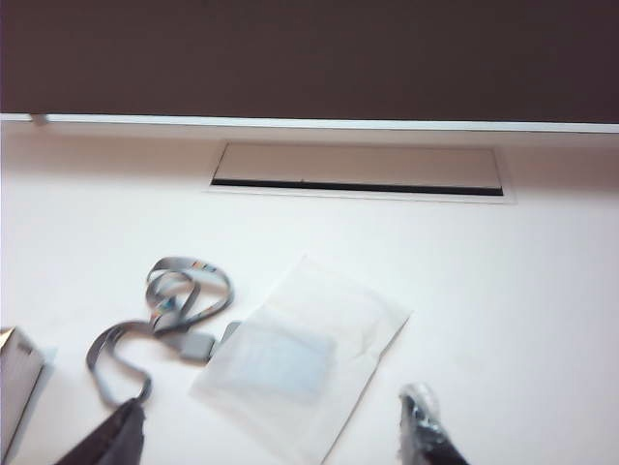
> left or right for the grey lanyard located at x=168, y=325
left
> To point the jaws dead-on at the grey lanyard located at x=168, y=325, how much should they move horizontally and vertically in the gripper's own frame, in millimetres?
135 to the left and 214 down
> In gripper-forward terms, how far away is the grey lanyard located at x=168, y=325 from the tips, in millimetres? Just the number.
246
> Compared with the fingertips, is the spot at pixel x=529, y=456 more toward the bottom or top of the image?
bottom
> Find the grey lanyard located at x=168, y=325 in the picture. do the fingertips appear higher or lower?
lower
